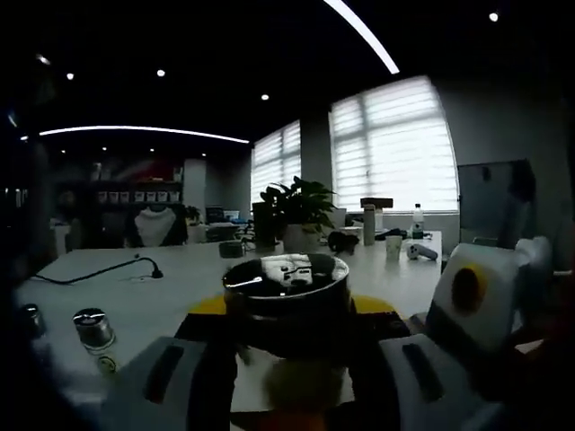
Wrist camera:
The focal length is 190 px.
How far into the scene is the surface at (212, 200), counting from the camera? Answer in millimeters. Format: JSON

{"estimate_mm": 4879}

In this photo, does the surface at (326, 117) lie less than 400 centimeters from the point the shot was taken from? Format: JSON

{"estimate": true}

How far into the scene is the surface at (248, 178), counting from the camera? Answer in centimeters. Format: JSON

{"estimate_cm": 440.7}

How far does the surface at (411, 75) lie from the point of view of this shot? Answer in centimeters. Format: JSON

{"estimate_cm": 158.5}

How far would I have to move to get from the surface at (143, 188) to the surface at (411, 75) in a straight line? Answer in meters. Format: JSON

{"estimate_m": 5.778}

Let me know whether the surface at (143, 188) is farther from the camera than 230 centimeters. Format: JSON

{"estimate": true}

